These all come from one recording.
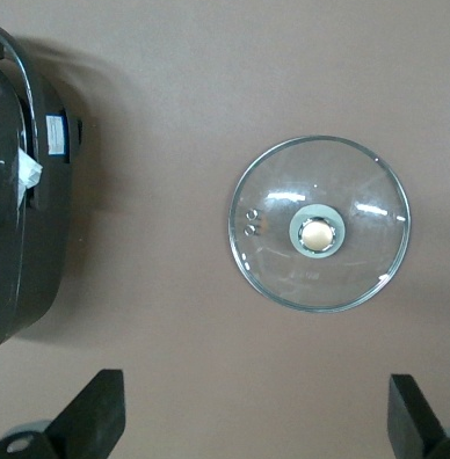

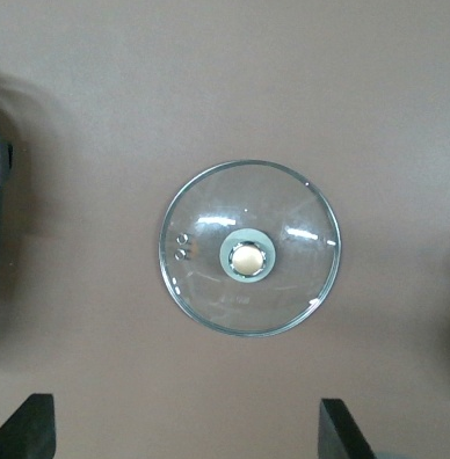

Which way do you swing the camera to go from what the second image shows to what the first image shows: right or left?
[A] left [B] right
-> A
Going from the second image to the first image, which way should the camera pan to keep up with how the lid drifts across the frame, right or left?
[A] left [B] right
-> B
